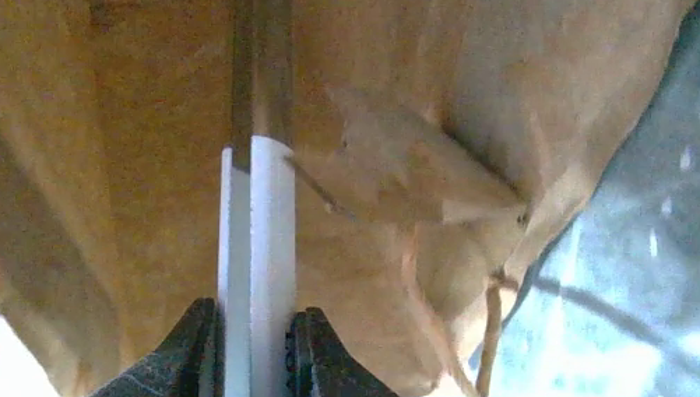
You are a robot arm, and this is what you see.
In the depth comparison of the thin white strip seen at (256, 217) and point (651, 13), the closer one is point (651, 13).
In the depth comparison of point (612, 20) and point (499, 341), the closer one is point (612, 20).
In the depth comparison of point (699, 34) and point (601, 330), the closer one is point (699, 34).
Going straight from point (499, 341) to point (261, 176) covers 4 in.
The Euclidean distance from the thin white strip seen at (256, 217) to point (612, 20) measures 3 in.
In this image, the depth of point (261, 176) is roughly 6 in.
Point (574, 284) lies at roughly 6 in from the camera.
